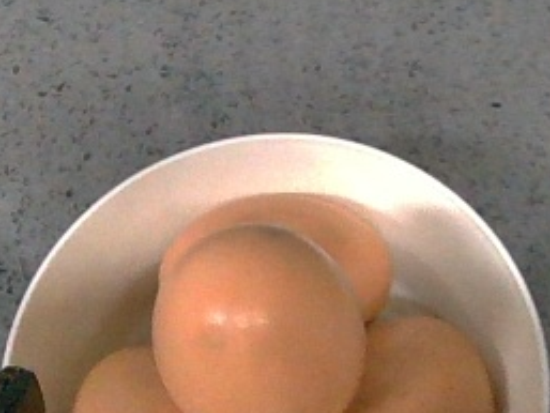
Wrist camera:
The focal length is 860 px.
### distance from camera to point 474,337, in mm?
About 196mm.

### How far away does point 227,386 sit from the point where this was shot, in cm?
Close to 15.5cm.

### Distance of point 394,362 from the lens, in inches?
Close to 7.2in.

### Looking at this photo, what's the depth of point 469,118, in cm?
Approximately 26.3cm.

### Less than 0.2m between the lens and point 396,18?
Nope.

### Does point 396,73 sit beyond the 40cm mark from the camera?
Nope.

